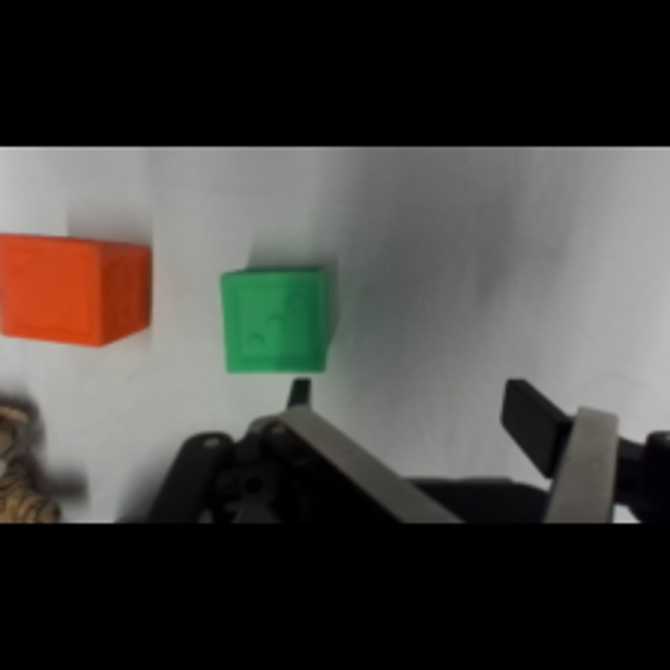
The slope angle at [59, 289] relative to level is 1°.
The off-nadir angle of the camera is 10°.
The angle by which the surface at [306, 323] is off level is 0°.
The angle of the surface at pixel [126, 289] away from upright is 3°.
